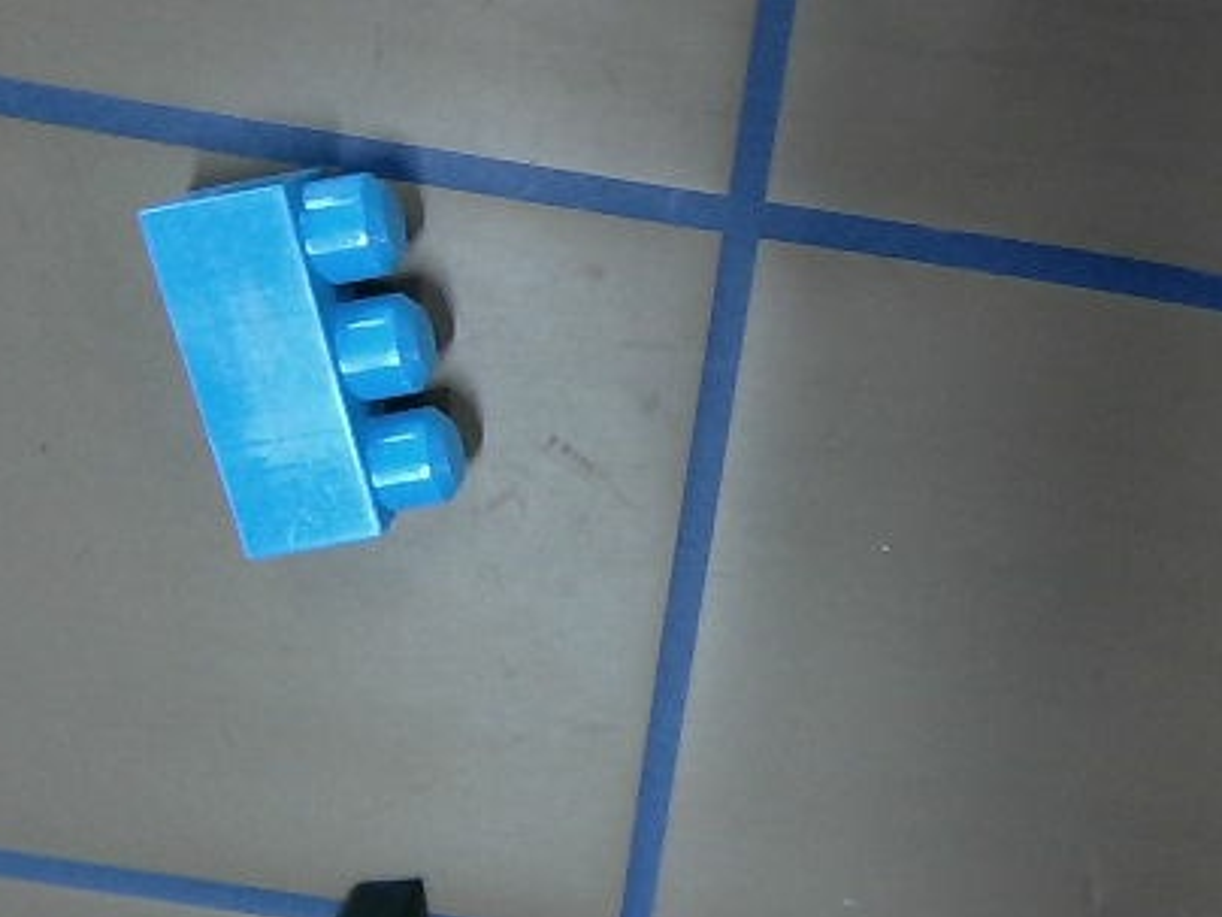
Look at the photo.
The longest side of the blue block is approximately 96 mm.
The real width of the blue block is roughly 63 mm.
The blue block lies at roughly 355 mm from the camera.
